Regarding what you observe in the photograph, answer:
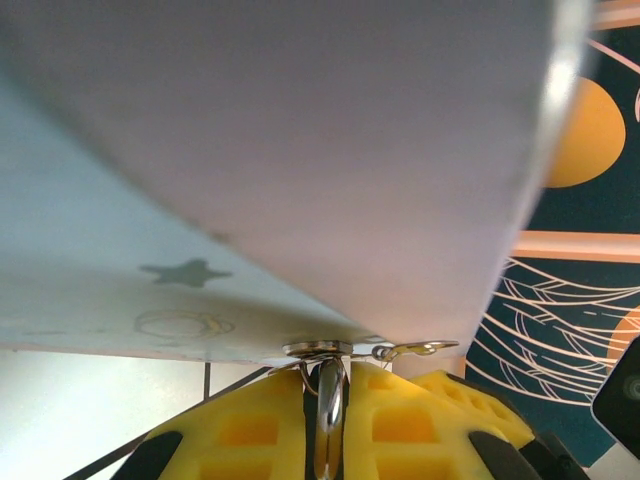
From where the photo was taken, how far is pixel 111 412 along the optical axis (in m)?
0.122

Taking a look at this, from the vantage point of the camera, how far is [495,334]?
24.74 inches

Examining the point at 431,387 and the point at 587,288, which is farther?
the point at 587,288

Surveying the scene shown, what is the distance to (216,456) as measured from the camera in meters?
0.058

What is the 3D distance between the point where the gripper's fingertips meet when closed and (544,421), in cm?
66.1

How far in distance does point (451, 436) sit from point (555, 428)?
68.3cm

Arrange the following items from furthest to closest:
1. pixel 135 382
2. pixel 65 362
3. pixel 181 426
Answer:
pixel 135 382, pixel 65 362, pixel 181 426

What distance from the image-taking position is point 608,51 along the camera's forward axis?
587 millimetres

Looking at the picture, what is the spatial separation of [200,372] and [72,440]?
0.187 feet

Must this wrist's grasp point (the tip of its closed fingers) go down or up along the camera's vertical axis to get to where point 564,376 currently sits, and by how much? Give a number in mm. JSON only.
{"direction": "down", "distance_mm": 170}

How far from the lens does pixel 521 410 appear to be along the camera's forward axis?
613 mm

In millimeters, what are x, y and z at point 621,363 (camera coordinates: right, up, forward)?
(121, -48, 156)

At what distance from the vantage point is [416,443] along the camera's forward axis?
0.061 metres

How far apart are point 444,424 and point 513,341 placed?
0.637 meters

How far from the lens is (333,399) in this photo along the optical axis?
2.75 inches

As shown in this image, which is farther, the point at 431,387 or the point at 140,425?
the point at 431,387

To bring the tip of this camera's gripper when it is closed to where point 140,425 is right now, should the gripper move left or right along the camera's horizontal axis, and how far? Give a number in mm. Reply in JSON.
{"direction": "left", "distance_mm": 62}

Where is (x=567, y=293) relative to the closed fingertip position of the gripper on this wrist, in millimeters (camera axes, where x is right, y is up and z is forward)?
(377, -44, 502)

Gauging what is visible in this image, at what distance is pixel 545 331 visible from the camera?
605mm

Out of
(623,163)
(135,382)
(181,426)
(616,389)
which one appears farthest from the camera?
(623,163)

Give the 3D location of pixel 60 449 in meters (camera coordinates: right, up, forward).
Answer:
(-0.070, -0.056, 0.106)

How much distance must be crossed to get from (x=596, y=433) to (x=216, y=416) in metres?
0.713

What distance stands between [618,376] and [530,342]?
1.681 feet

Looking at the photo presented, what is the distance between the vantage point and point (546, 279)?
0.606m

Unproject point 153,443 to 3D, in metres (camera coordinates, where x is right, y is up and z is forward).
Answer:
(-0.025, -0.031, 0.060)

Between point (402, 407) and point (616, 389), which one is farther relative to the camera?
point (616, 389)

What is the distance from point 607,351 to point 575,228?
18.6 centimetres
